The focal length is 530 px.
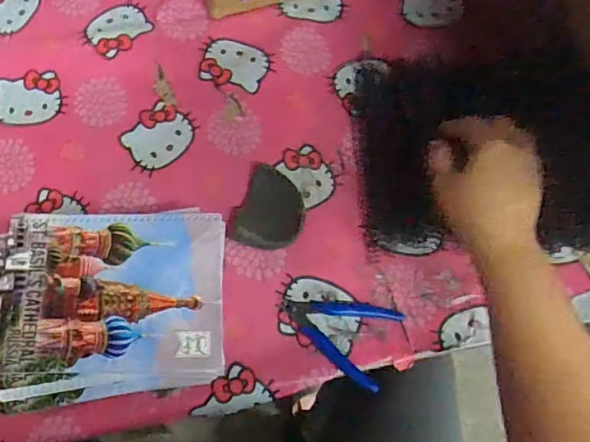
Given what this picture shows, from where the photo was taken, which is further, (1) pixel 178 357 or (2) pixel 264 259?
(2) pixel 264 259

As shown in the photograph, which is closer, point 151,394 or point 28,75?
point 151,394

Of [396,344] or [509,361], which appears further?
[396,344]

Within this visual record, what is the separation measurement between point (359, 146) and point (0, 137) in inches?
16.21

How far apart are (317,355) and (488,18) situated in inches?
17.51

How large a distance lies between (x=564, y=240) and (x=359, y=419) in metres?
0.31

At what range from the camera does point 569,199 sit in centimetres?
57.3

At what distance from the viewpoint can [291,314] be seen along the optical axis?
0.54 meters

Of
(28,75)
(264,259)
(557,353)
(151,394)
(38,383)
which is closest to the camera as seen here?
(557,353)

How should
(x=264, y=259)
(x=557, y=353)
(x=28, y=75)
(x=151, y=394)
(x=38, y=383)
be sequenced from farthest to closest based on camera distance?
(x=28, y=75) → (x=264, y=259) → (x=151, y=394) → (x=38, y=383) → (x=557, y=353)

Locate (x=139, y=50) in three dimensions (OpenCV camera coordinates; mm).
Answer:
(-189, -208, 633)

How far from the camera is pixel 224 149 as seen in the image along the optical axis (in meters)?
0.60

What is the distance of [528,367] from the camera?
39.6 centimetres

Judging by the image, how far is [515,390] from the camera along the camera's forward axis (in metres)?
0.40

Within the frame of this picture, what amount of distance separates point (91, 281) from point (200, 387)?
148 millimetres

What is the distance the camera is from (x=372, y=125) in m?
0.62

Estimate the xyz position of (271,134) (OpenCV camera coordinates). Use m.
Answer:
(-0.028, -0.098, 0.607)

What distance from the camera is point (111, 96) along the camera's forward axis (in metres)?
0.61

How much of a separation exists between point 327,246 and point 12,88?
413mm

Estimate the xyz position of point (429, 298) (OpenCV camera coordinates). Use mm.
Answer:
(136, 80, 559)

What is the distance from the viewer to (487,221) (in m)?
0.44

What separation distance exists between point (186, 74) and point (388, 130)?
0.802 ft

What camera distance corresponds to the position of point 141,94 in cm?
61.2
